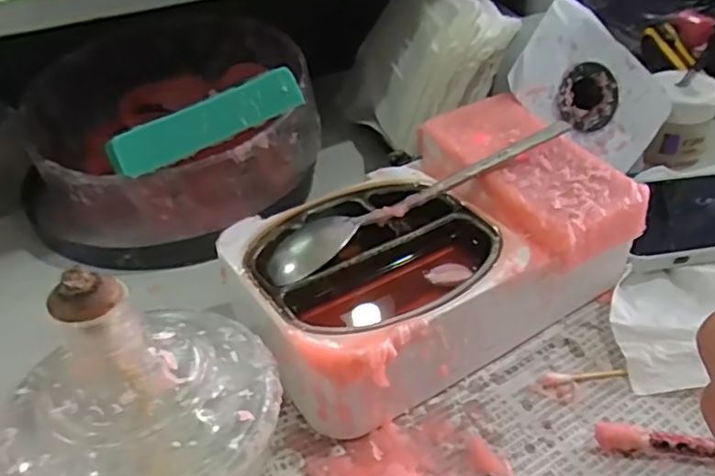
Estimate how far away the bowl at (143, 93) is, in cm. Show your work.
Endpoints: (23, 136), (320, 136)
True size: about 19.8 cm
Size in pixels = 320 - 23 = 297 px
Focal length: about 600 px
Distance from the camera = focal length * true size / size in pixels = 600 * 19.8 / 297 = 40.0 cm
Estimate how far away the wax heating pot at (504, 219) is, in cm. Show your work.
Endpoints: (282, 385), (644, 185)
True size: about 20.8 cm
Size in pixels = sqrt((644 - 282)^2 + (385 - 185)^2) = 414 px
Distance from the camera = focal length * true size / size in pixels = 600 * 20.8 / 414 = 30.1 cm
